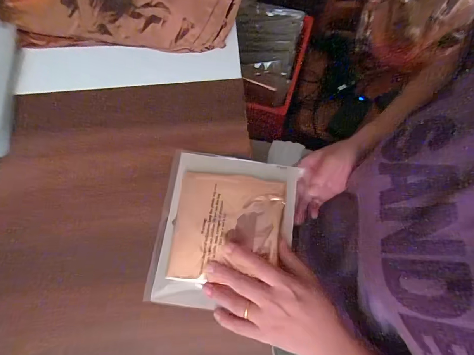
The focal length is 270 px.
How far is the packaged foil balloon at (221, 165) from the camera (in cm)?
34.3
